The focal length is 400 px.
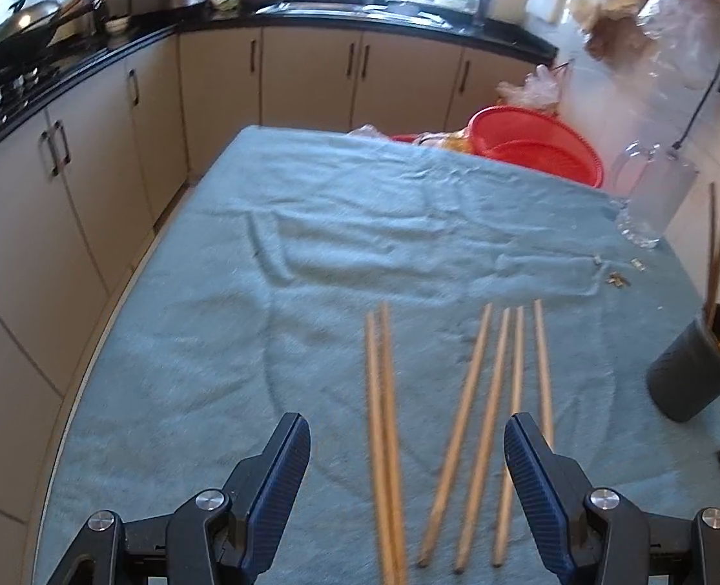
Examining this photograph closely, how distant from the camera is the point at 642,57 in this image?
0.666 meters

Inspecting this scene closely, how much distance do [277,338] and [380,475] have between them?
0.445 ft

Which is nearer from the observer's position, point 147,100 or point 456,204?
point 456,204

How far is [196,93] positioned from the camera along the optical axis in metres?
1.379

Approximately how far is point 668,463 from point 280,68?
61.98 inches

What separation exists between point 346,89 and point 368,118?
150mm

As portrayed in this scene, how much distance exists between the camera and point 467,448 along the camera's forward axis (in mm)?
261

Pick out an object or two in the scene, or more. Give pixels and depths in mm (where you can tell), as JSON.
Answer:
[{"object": "red basin", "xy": [532, 153], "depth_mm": 928}, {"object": "glass mug", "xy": [650, 197]}, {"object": "dark cup", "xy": [699, 372], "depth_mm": 245}, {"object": "blue cloth", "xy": [283, 274], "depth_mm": 363}]

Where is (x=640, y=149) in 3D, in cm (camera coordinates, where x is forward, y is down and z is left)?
(43.6, -21.5, -39.2)

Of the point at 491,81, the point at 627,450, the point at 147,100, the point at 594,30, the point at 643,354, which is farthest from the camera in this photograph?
the point at 491,81

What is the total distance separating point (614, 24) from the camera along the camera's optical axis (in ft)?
2.318

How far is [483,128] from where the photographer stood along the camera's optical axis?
2.925 feet

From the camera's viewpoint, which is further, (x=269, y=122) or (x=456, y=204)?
(x=269, y=122)

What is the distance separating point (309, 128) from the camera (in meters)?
1.501

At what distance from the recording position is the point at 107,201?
3.500 feet

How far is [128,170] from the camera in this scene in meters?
1.155

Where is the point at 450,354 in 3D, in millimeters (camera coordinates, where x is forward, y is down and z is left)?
(319, 51, -74)

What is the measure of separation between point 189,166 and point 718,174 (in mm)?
1873
